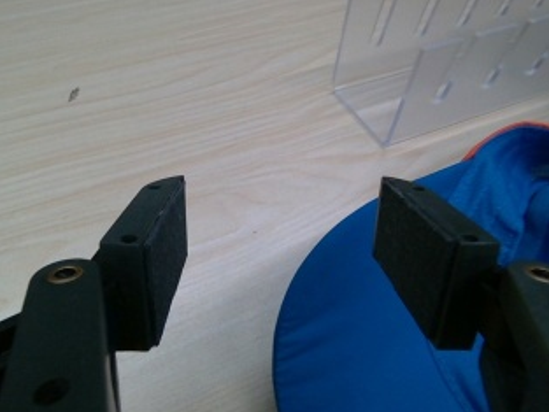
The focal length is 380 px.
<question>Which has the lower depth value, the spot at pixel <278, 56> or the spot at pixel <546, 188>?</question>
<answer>spot at pixel <546, 188></answer>
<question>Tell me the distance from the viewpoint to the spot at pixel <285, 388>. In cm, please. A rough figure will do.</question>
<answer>14</answer>
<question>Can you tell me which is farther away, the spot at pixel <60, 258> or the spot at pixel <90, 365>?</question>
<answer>spot at pixel <60, 258></answer>
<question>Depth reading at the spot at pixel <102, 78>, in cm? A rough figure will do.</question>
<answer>27</answer>
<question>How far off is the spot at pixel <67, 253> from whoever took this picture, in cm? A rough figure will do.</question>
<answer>18</answer>
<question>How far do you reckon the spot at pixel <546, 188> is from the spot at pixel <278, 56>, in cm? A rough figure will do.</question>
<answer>20</answer>
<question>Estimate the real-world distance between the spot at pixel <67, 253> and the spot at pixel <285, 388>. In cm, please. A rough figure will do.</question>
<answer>12</answer>
